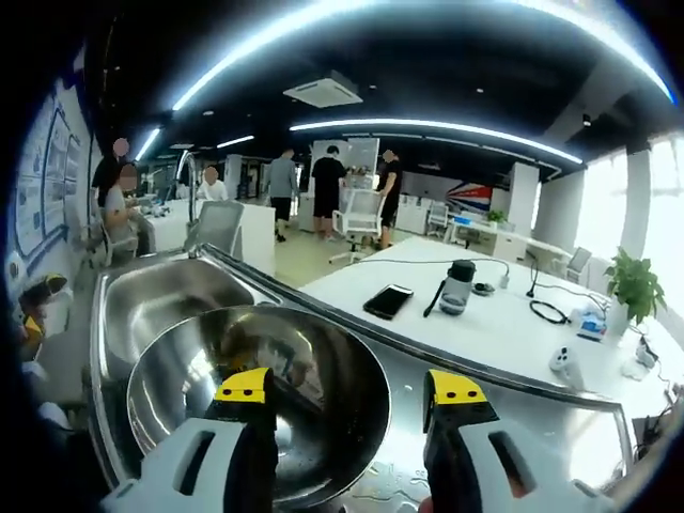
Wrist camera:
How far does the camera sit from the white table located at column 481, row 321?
~49 centimetres
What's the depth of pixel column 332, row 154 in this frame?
~374 centimetres
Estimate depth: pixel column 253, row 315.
~19 centimetres
